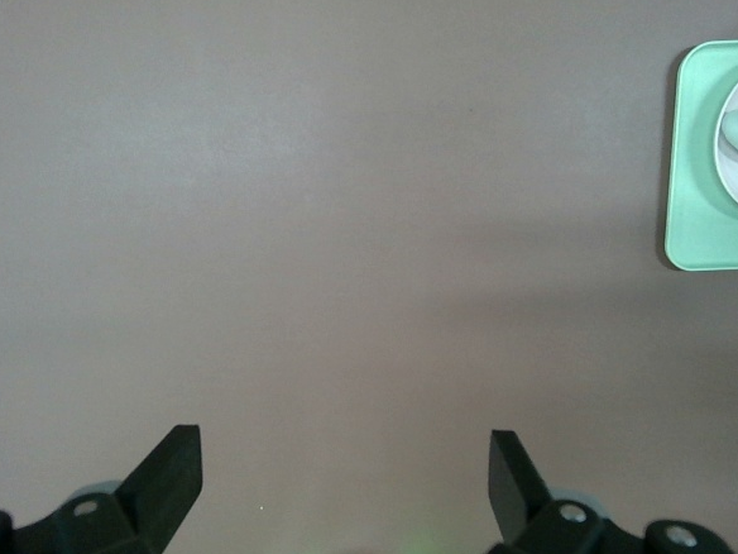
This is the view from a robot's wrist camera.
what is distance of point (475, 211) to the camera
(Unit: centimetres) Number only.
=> 59.8
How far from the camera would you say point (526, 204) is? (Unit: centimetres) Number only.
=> 59.5
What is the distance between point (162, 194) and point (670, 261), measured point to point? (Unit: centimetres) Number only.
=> 63.7
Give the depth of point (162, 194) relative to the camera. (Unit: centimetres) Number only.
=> 60.3
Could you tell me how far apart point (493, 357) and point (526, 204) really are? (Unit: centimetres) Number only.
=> 19.9
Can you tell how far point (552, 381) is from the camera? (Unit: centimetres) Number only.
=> 63.7
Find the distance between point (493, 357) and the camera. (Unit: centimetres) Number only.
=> 63.2
